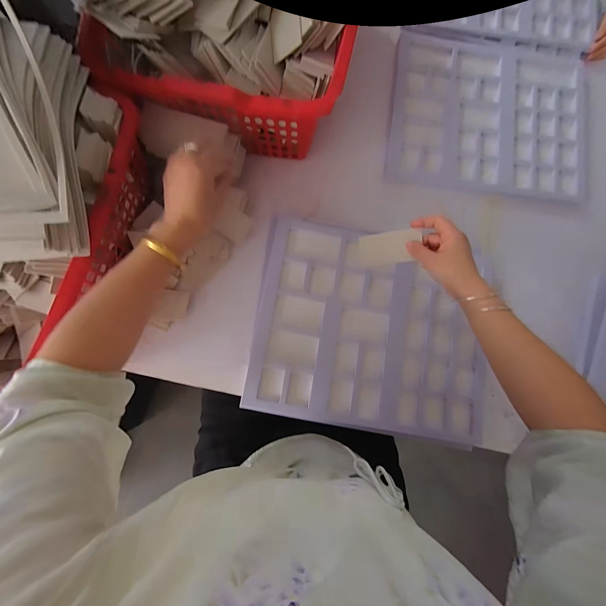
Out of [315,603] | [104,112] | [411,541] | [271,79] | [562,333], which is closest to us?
[315,603]

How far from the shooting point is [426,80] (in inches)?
22.64

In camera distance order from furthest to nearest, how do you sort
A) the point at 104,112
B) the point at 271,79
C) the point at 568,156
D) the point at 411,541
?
the point at 568,156 > the point at 271,79 > the point at 104,112 > the point at 411,541

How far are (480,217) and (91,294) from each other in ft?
2.247

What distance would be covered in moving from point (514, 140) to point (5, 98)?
2.758 feet

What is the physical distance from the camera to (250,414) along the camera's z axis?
479mm

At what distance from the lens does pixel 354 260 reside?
0.496 m

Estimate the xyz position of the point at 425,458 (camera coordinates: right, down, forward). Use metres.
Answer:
(0.516, 0.656, 1.118)

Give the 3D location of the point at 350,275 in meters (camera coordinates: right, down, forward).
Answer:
(0.088, -0.051, 0.496)

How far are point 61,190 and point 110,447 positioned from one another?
27.7 cm

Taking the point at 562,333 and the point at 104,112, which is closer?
the point at 104,112

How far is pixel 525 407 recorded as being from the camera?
312mm

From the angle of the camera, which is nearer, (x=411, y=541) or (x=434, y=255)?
(x=411, y=541)

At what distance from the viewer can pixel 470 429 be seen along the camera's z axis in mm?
476

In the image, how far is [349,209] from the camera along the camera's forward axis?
0.553 meters

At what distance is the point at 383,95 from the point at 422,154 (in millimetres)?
152

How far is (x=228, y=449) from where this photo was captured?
49.0 centimetres

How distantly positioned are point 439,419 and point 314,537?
34.7 cm

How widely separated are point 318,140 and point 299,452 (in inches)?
23.99

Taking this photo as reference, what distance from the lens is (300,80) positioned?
0.437m

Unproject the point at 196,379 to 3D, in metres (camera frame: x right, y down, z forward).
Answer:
(-0.198, 0.143, 0.495)

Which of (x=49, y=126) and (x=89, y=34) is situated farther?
(x=89, y=34)

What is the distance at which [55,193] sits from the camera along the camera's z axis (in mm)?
287
